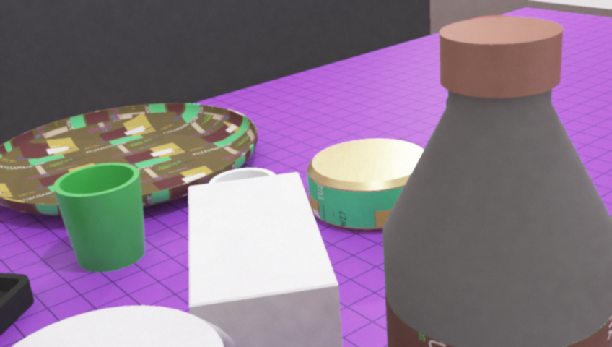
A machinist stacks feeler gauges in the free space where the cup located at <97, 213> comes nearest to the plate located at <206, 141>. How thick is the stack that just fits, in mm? 18 mm
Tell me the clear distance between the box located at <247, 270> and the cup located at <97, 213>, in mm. 84 mm
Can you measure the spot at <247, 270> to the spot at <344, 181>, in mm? 194 mm
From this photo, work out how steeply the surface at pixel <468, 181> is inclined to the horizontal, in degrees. 63°
